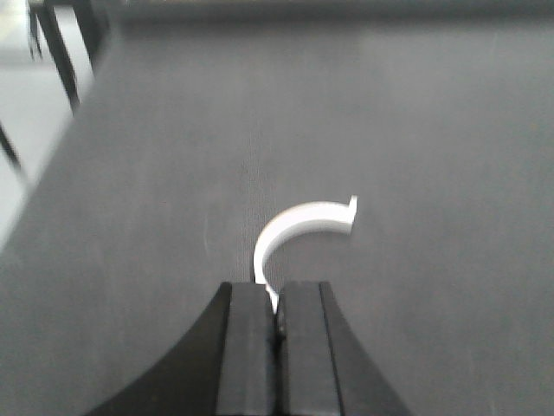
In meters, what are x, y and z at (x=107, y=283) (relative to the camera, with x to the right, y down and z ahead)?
(-0.164, 0.098, 0.444)

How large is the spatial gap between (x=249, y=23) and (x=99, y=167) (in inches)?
20.00

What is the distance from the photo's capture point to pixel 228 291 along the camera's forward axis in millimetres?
106

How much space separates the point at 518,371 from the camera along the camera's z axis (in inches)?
15.28

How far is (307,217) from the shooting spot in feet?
1.641

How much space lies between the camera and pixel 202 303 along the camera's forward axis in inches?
16.93

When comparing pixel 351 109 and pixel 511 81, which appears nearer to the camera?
pixel 351 109

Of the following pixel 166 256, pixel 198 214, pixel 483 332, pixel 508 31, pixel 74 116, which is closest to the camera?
pixel 483 332

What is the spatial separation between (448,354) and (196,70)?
0.592m

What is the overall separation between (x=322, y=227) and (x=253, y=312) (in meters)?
0.415

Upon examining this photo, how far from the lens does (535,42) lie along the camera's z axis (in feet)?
2.821

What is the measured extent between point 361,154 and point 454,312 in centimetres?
24.7

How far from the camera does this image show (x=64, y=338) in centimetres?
40.2

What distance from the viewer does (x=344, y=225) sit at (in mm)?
508

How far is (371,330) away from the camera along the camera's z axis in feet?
1.364

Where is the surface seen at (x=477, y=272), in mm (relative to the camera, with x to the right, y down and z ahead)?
(226, 90, 465)

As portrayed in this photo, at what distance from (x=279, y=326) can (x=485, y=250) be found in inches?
18.19

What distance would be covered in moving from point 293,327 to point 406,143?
1.871 feet

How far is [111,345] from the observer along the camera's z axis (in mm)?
398

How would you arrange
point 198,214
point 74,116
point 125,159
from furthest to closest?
point 74,116
point 125,159
point 198,214

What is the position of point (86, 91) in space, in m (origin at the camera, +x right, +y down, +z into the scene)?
(-0.293, -0.158, 0.701)

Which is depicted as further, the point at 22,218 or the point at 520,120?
the point at 520,120

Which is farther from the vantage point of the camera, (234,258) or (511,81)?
(511,81)
